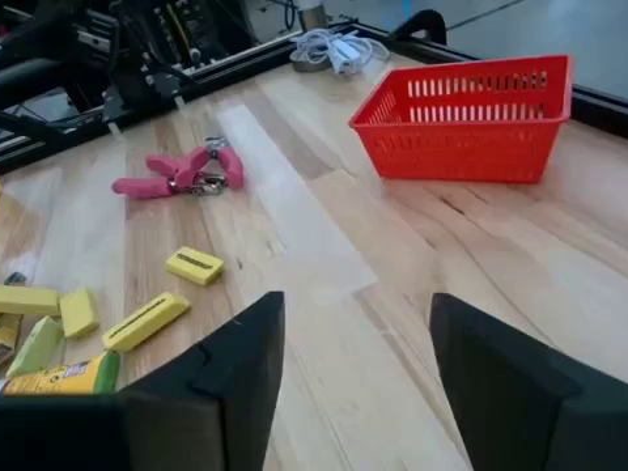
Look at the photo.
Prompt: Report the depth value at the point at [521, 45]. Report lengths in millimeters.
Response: 2622

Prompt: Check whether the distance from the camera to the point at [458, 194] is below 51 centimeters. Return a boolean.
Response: True

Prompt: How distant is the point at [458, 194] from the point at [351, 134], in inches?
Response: 6.3

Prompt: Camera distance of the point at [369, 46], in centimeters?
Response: 58.9

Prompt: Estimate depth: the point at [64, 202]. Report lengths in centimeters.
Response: 50.0

